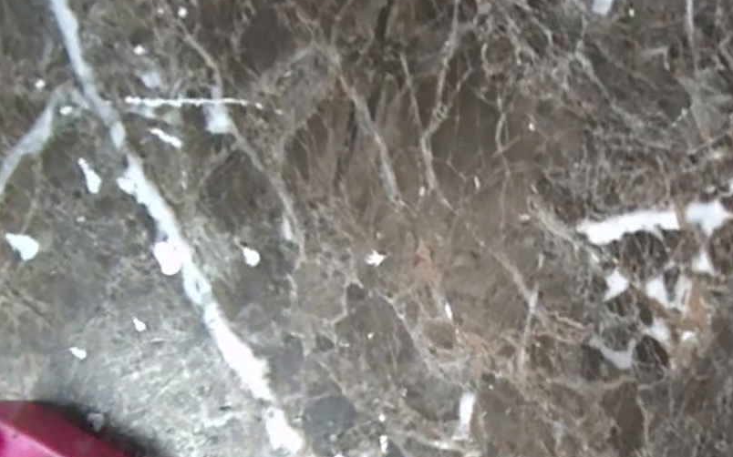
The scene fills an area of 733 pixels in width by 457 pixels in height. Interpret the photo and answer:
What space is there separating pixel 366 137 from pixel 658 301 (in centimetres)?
8.5

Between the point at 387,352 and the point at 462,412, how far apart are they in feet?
0.079

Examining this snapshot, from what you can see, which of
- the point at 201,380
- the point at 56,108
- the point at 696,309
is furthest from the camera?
the point at 56,108

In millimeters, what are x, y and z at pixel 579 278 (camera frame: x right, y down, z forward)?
(54, 11, 150)

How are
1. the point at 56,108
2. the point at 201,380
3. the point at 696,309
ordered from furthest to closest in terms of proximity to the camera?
the point at 56,108 → the point at 201,380 → the point at 696,309

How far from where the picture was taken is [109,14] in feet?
0.636

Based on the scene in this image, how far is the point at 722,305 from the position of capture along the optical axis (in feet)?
0.459

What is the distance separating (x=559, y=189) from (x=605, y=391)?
0.165 ft

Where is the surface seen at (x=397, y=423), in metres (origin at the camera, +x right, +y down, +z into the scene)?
(0.008, 0.046, 0.153)

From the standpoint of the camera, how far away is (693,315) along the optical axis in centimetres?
14.1

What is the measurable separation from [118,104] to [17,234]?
0.130ft

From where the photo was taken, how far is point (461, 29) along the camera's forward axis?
0.564 ft

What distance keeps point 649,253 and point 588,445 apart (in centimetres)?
4.9

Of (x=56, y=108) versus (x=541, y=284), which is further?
(x=56, y=108)

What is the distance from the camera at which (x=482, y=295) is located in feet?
0.509

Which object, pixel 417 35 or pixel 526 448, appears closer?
pixel 526 448

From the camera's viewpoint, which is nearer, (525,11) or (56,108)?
(525,11)

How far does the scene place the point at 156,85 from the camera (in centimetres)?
18.7

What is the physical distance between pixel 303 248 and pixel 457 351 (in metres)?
0.047

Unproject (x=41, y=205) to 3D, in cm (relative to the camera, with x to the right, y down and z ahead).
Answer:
(-7.8, -0.2, 18.7)

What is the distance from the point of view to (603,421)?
0.141 m

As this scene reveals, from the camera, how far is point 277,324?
0.166 meters

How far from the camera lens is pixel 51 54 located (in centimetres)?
19.5
